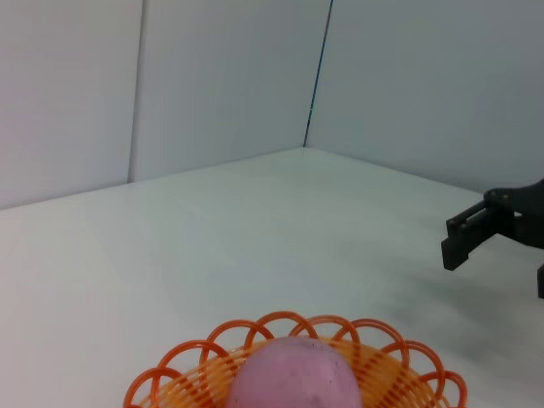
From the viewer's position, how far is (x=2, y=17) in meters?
0.448

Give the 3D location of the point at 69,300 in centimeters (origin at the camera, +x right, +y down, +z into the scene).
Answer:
(-13.0, 6.2, 38.2)

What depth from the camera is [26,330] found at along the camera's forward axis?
34.4 cm

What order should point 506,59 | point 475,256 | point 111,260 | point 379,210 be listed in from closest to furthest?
point 111,260 → point 475,256 → point 379,210 → point 506,59

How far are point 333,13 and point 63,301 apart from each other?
2.044 feet

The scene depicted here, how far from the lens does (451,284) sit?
0.503m

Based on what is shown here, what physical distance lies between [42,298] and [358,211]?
372 millimetres

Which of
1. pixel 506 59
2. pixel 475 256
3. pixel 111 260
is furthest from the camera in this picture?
pixel 506 59

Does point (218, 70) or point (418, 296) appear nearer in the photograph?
point (418, 296)

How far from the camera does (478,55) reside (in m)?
0.783

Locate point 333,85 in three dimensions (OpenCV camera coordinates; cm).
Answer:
(9.1, -17.6, 87.9)

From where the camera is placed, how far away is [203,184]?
659 millimetres

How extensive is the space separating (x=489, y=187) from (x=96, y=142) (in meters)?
0.528

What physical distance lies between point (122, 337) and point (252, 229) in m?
0.218

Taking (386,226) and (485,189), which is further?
(485,189)

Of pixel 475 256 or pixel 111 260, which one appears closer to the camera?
pixel 111 260

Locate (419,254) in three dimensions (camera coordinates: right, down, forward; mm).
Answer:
(138, 47, 557)

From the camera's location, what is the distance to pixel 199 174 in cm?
69.4

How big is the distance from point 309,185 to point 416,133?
0.212 meters

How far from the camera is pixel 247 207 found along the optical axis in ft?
1.993

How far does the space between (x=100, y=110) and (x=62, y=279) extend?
20.3 cm

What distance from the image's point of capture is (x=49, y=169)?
0.527 m

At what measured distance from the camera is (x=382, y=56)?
0.838 meters
